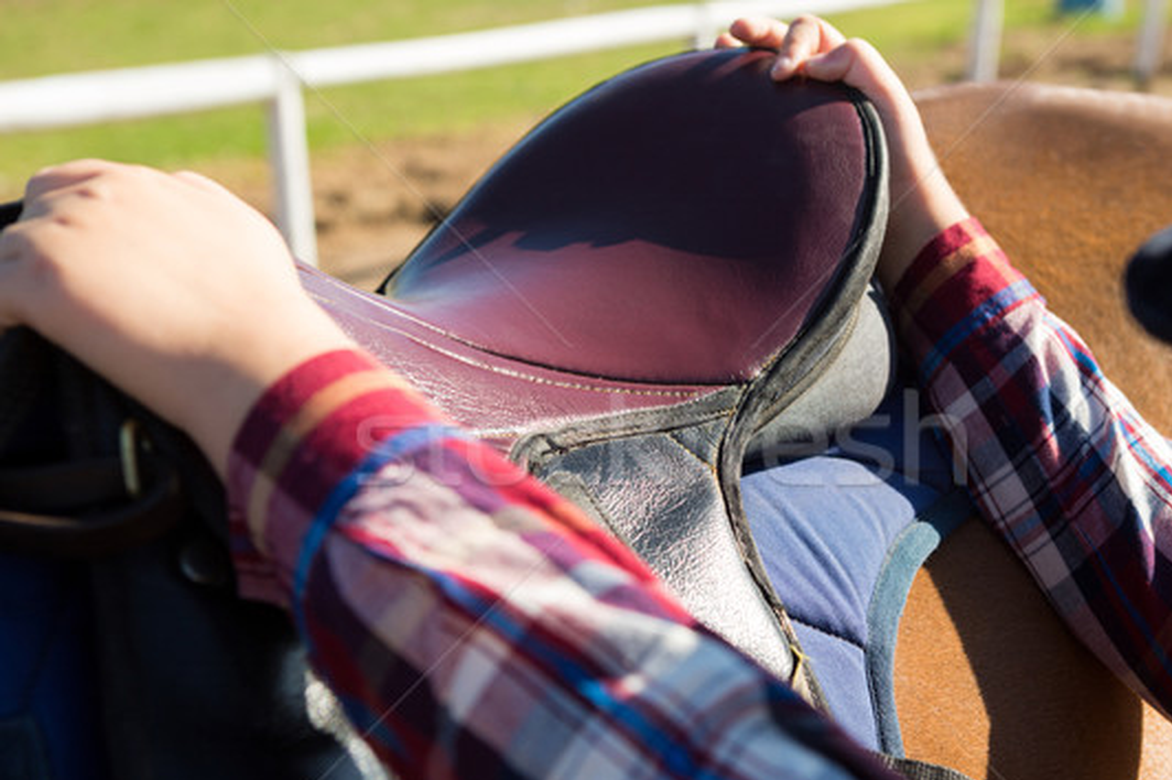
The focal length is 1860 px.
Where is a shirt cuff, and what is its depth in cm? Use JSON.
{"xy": [307, 457], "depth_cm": 86.1}
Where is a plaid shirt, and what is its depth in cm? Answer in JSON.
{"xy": [626, 673], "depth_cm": 84.0}
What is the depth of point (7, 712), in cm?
89.8
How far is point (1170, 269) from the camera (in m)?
0.85
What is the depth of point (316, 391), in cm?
87.2
